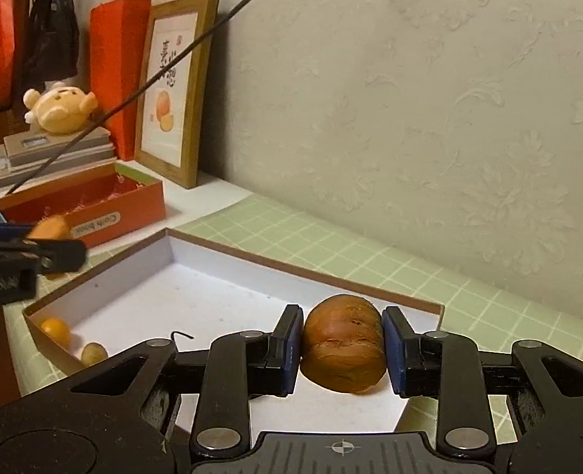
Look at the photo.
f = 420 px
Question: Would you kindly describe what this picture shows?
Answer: A black gripper holds a round brown-orange item above a white-bottomed tray with a brown rim on a table with a light green checked surface, with a framed picture and a plush figure in the background.

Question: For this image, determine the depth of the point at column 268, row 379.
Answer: 3.8 inches

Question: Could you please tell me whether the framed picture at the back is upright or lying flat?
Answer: Standing upright

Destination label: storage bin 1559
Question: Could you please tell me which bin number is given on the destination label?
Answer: The destination label gives bin number 1559.

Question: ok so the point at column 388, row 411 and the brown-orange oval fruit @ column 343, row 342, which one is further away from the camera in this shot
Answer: the point at column 388, row 411

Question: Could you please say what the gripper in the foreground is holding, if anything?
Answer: A round, brown-orange, fruit-like item

